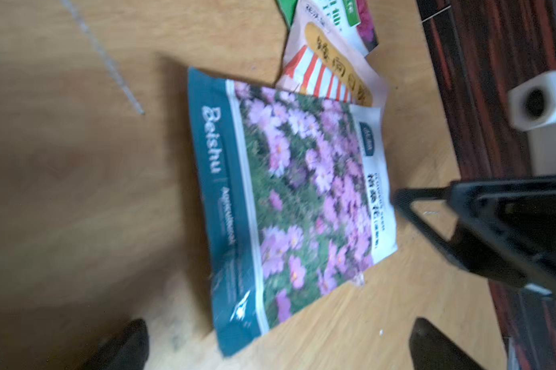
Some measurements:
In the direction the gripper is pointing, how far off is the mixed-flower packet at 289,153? Looks like 7.1 cm.
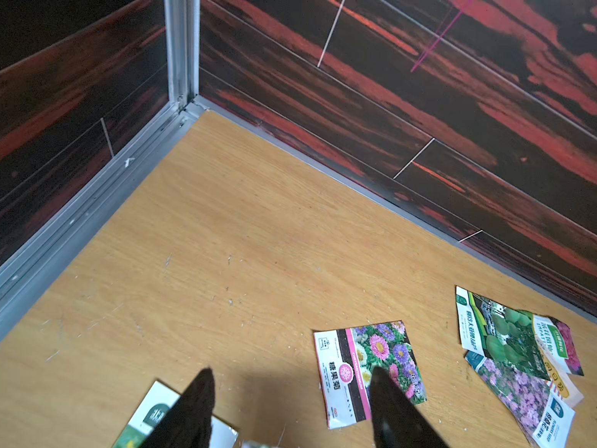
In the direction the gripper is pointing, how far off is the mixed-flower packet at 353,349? Looks like 21.6 cm.
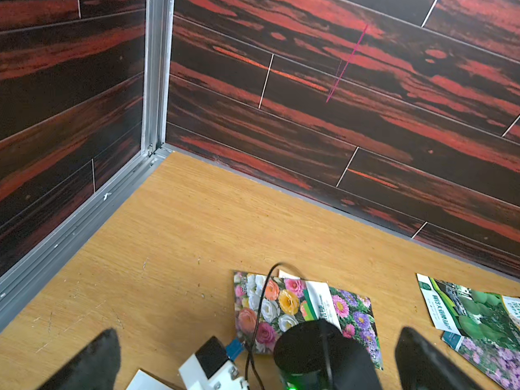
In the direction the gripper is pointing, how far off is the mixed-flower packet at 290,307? Looks like 25.7 cm.
